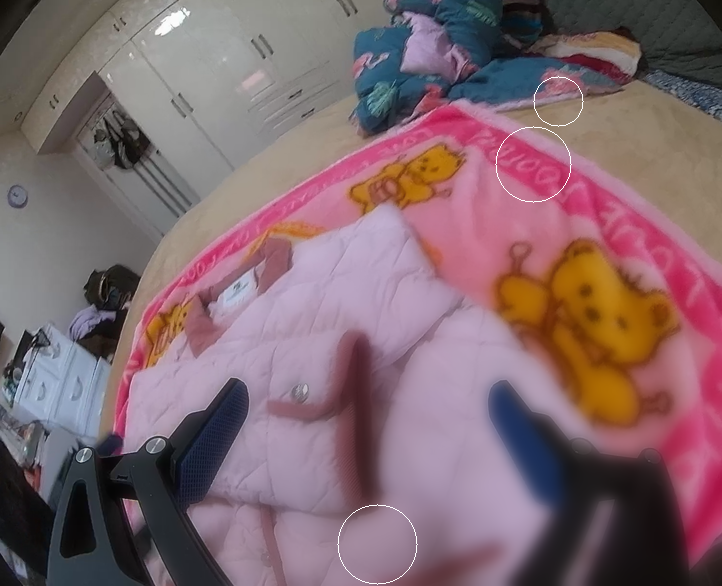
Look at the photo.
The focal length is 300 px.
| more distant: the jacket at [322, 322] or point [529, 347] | jacket at [322, 322] |
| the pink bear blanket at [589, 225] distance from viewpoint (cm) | 24.8 |
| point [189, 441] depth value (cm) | 6.7 |
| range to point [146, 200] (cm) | 257.8 |
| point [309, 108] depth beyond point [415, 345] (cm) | 190.5 |
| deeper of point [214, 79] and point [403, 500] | point [214, 79] |
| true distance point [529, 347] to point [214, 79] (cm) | 267.8 |
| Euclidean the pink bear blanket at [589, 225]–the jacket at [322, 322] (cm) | 30.5 |
